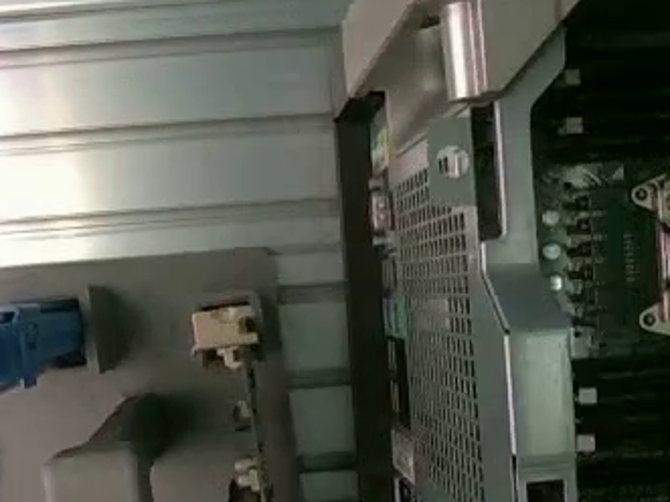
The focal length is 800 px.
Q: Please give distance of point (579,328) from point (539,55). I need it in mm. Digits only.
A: 175
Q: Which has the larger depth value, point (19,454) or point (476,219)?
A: point (19,454)
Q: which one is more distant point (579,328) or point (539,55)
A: point (579,328)
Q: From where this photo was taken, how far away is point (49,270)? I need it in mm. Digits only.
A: 356
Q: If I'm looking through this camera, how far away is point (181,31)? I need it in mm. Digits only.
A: 373
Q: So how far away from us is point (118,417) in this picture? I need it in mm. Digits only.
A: 294
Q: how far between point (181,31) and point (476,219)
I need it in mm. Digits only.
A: 205
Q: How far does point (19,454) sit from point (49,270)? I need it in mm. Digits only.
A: 86
